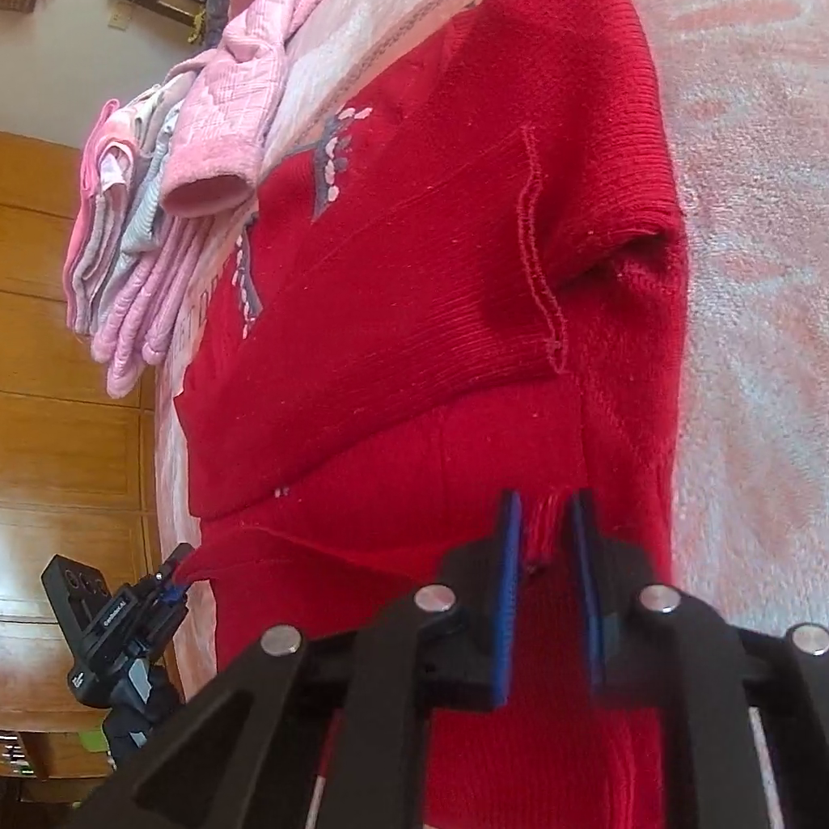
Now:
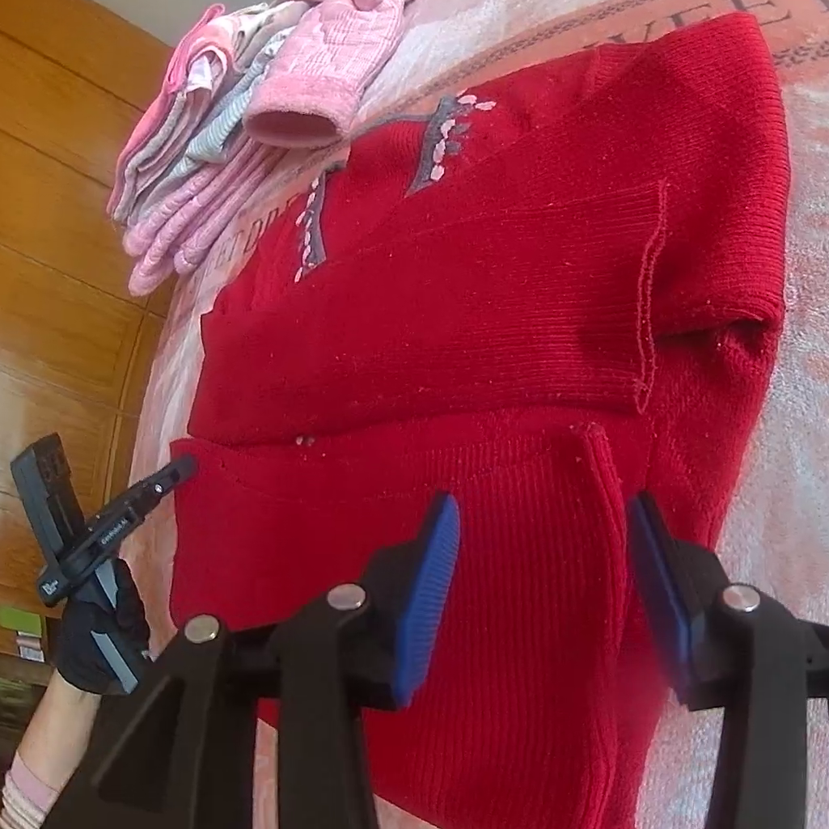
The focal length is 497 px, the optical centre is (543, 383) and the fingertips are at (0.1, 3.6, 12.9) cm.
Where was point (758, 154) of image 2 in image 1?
[613, 62]
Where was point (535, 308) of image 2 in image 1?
[436, 296]
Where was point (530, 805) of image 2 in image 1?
[559, 808]
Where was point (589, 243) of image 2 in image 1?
[470, 213]
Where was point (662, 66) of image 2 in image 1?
[501, 13]
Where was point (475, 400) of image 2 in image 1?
[405, 407]
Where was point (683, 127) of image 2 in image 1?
[535, 64]
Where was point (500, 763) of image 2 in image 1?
[518, 767]
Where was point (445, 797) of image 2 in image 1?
[478, 805]
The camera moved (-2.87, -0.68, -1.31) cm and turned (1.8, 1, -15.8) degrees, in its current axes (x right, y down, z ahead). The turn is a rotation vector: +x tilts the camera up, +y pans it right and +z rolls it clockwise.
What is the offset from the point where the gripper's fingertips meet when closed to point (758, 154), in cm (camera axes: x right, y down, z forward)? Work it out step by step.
Same point in image 1: (613, 62)
Lens distortion: too large to triangulate
Depth by eye: about 14.5 cm
Right of the camera: about 7.3 cm
Down from the camera: about -7.8 cm
Offset = (right, down, depth) - fingertips = (7.3, -7.8, 14.5) - (0.1, 3.6, 12.9) = (7.2, -11.4, 1.6) cm
Between the fingers? no
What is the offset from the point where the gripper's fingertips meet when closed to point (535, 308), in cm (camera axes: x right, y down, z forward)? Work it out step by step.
Same point in image 1: (436, 296)
Lens distortion: small
Corrected for the turn = (436, 296) rotated by (-1.8, -1, 15.8) degrees = (453, 285)
Shift in x = 453 - 535 = -82 px
Pixels from centre = 453 - 543 = -90 px
Depth = (focal length * move right - pixels from centre * move ahead) / shift = (497 * (-2.87) - (-90) * (-1.31)) / (-82) = (-1426.39 - 117.9) / (-82) = -1544.29 / (-82) = 18.8 cm
Right of the camera = (x - centre x) * depth / focal length = (535 - 543) * 18.8 / 497 = -0.3 cm
Down from the camera = (y - centre y) * depth / focal length = (308 - 383) * 18.8 / 497 = -2.8 cm
Offset = (right, down, depth) - fingertips = (-0.3, -2.8, 18.8) - (0.1, 3.6, 12.9) = (-0.4, -6.4, 5.9) cm
Between the fingers? no
